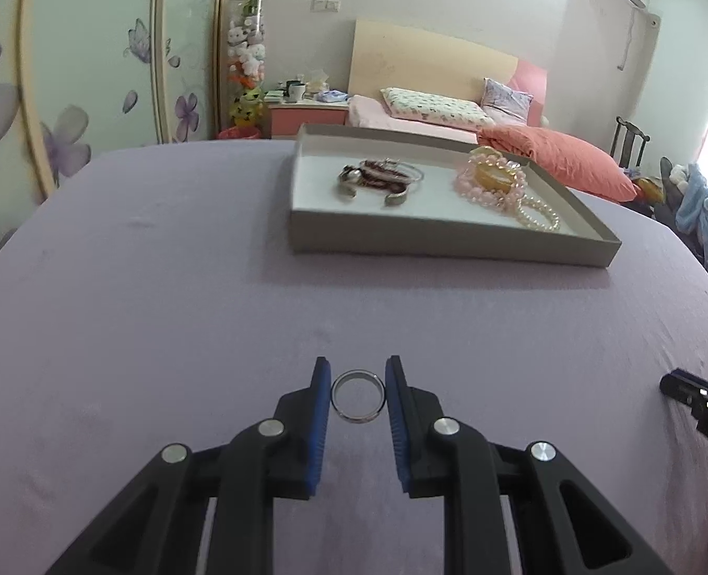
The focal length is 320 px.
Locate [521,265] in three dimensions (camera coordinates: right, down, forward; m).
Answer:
(0.143, -0.019, 0.248)

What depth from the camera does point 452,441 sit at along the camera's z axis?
0.067 meters

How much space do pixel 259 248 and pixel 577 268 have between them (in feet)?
0.949

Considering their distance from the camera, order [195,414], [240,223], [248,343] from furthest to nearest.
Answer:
[240,223]
[248,343]
[195,414]

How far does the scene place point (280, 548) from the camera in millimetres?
94

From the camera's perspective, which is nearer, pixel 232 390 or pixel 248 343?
pixel 232 390

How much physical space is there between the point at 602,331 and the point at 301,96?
196.3 centimetres

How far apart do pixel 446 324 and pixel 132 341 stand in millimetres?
190

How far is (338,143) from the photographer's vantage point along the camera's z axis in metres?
0.358

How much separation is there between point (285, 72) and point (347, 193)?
2.044 m

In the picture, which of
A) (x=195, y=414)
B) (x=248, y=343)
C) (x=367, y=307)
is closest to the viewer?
(x=195, y=414)

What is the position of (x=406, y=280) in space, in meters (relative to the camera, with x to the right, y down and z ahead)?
(0.036, -0.005, 0.216)

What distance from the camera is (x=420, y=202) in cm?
29.9

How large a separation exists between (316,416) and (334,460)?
0.203 ft

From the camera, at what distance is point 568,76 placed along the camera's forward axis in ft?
5.763

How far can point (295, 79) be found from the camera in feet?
5.885

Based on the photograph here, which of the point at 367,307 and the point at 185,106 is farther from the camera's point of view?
the point at 185,106

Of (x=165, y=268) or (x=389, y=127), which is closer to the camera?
(x=165, y=268)

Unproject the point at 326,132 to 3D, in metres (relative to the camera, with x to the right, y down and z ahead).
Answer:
(-0.034, -0.185, 0.352)

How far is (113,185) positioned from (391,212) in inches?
12.36

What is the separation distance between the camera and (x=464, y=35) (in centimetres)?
161.4

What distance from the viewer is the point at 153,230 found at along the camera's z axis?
22.5 centimetres

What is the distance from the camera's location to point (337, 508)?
0.110m
